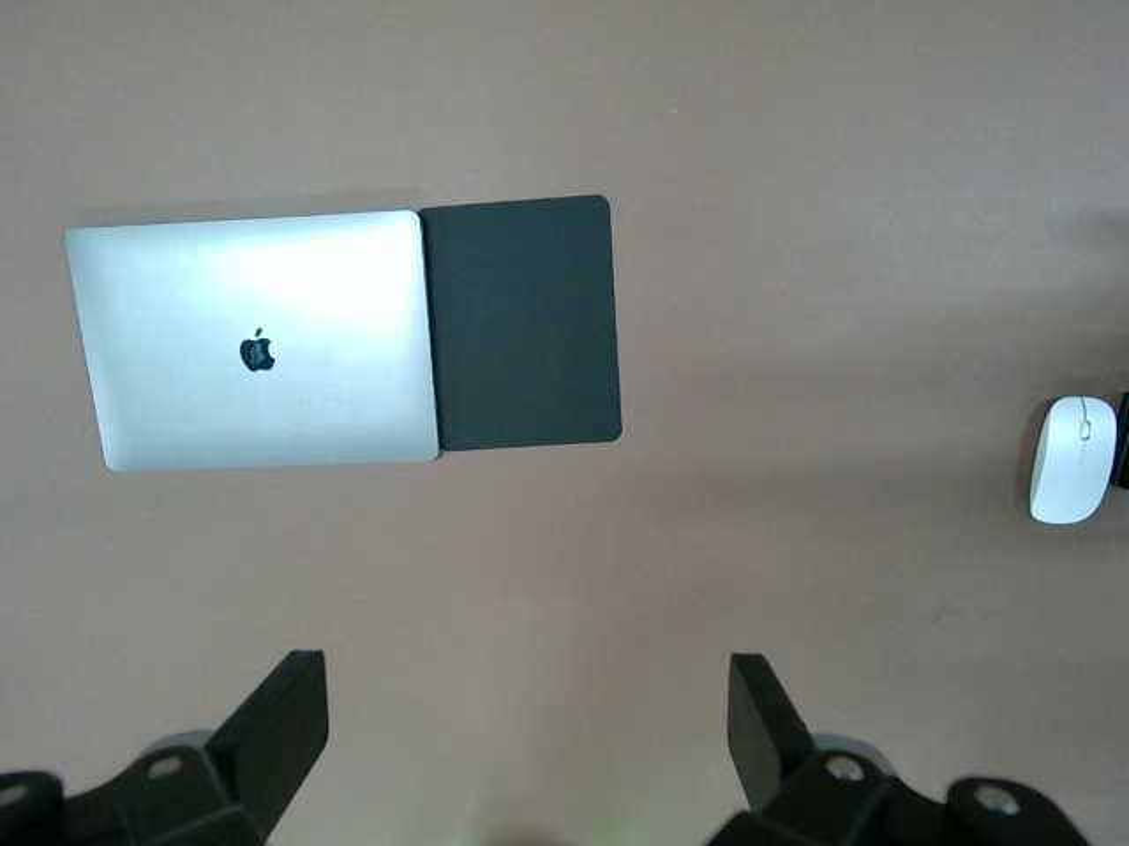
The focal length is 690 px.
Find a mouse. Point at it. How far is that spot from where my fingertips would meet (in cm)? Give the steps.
Where the fingertips would meet: pixel (527, 688), depth ≈ 16.4 cm
Mouse: pixel (1073, 485), depth ≈ 57.8 cm
Forward = object depth - fingertip depth = 57.8 - 16.4 = 41.4 cm
Right of the fingertips ≈ 44.0 cm
Down from the fingertips ≈ -1.5 cm
Straight-line distance = √(forward² + right² + down²) = √(41.4² + 44.0² + (-1.5)²) = 60.4 cm
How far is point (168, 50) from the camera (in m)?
0.550
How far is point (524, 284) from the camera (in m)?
0.578
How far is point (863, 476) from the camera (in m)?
0.605
